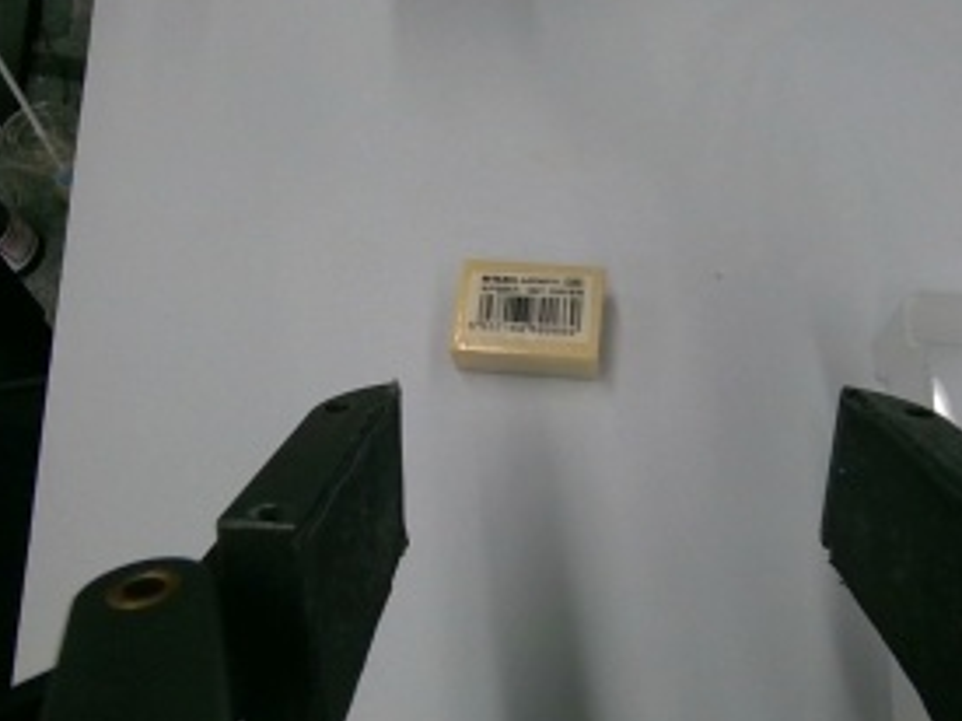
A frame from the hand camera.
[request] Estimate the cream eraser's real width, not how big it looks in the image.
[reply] About 3.1 cm, judging by the image.
